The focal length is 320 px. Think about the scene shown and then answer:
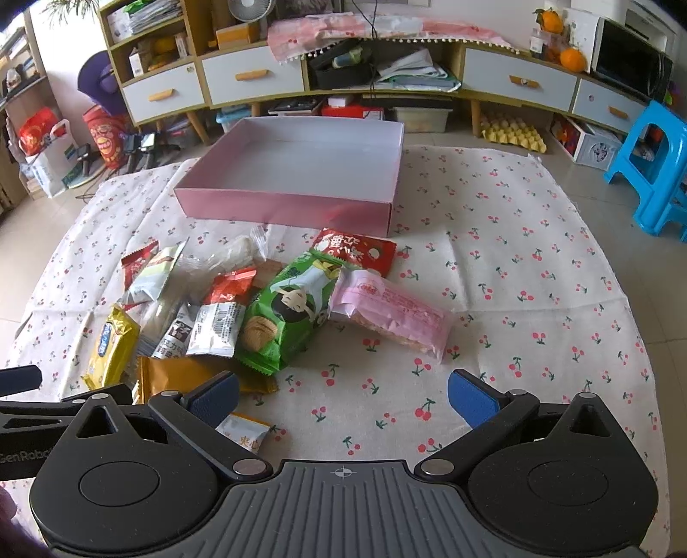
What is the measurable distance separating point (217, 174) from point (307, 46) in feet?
2.505

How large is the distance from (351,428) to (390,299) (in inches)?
3.81

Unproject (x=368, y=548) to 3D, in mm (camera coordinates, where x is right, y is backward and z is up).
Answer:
(4, -37, -37)

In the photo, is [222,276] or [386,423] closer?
[386,423]

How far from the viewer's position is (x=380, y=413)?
0.713 ft

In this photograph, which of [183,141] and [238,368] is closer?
[238,368]

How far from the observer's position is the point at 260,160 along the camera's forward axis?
0.418 metres

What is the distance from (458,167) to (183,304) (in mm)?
379

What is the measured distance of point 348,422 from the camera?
0.705 feet

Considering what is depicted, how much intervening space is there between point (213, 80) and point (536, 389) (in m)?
1.252

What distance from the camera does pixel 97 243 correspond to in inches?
13.98

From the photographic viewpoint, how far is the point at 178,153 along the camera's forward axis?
1151 millimetres

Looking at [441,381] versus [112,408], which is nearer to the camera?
[112,408]

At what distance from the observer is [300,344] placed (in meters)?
0.234

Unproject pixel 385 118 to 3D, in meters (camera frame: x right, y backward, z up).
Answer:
(0.154, -1.062, 0.664)

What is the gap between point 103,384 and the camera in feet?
0.686

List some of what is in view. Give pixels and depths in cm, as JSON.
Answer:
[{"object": "shallow pink cardboard box", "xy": [284, 208], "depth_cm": 31.6}, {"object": "green biscuit bag", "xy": [288, 318], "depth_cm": 22.1}]

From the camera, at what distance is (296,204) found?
0.308 metres
